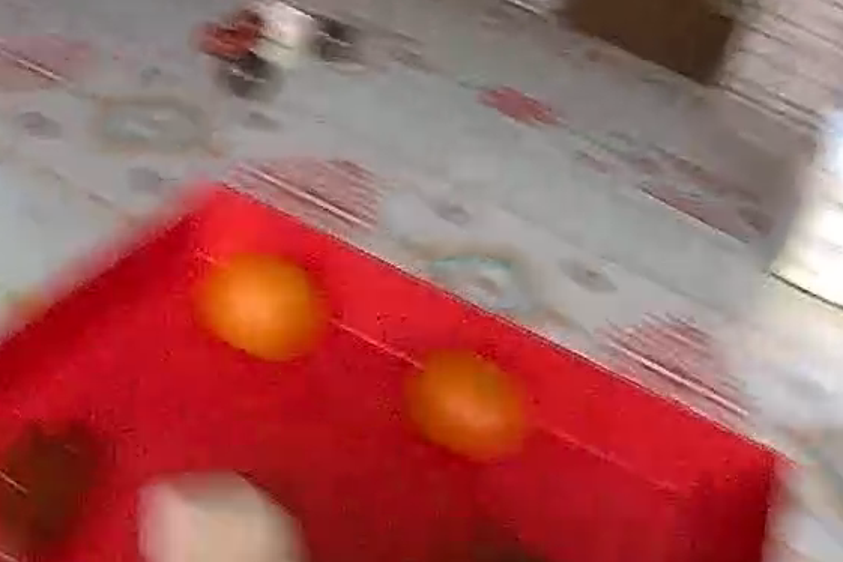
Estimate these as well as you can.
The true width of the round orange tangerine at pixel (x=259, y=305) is 4.5 centimetres.
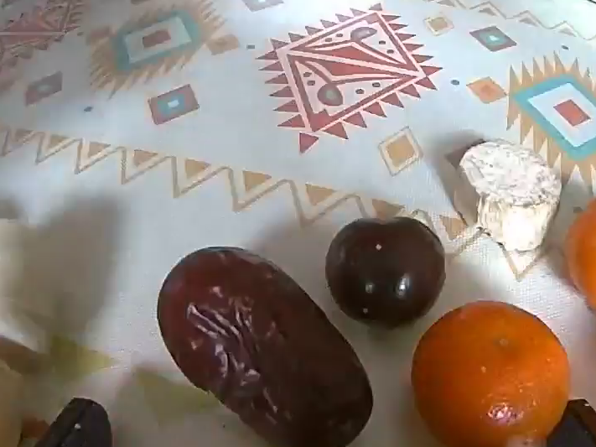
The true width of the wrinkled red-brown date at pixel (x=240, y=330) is 2.7 centimetres.
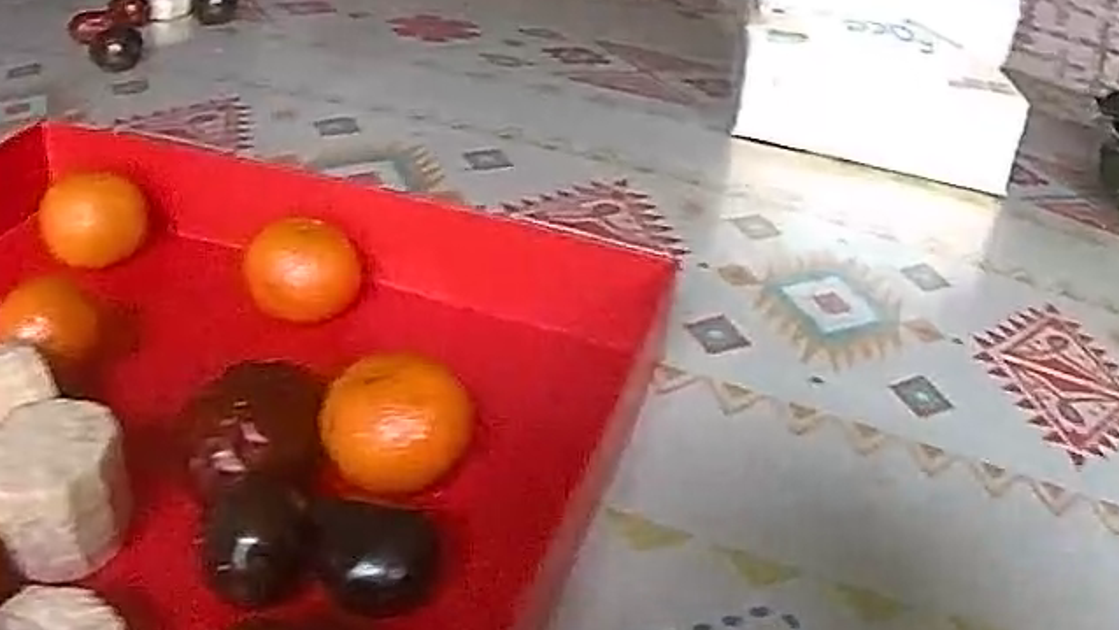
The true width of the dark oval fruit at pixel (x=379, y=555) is 2.6 centimetres.
